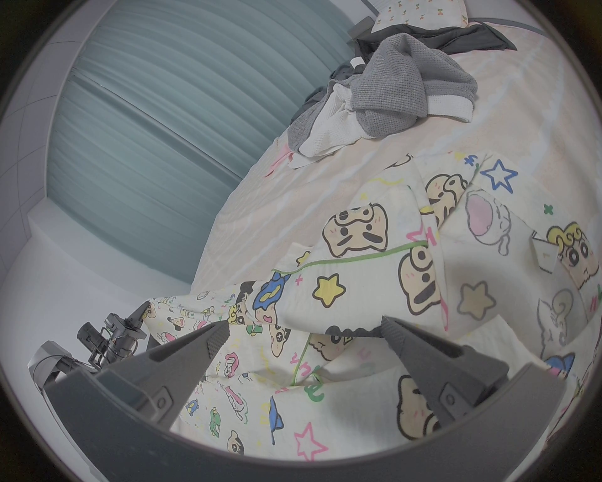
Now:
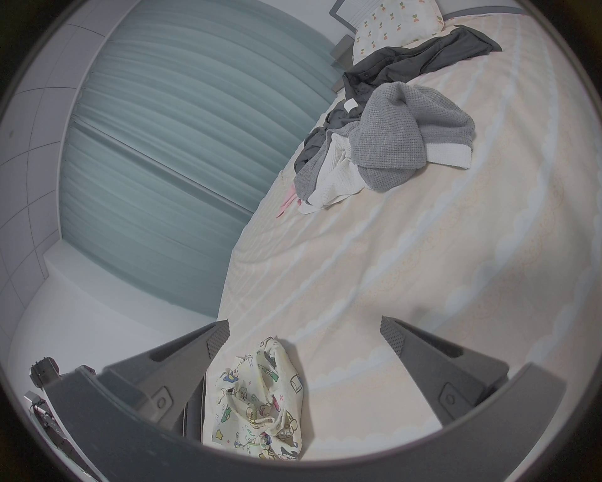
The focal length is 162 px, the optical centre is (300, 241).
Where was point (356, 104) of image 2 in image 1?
[362, 62]
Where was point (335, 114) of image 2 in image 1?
[340, 70]
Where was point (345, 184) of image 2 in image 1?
[341, 133]
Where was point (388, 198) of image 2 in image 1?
[384, 144]
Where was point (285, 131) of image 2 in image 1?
[288, 99]
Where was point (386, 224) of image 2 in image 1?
[380, 164]
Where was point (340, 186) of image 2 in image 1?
[336, 134]
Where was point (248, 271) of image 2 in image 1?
[228, 230]
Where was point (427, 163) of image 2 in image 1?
[428, 115]
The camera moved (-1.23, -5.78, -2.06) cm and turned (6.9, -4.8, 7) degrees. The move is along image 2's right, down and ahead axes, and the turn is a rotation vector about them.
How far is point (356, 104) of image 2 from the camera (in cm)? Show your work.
Same point in image 1: (362, 62)
Lens distortion: too large to triangulate
Estimated depth ≈ 23.2 cm
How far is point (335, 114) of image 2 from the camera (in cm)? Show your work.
Same point in image 1: (340, 70)
Lens distortion: too large to triangulate
Estimated depth ≈ 28.1 cm
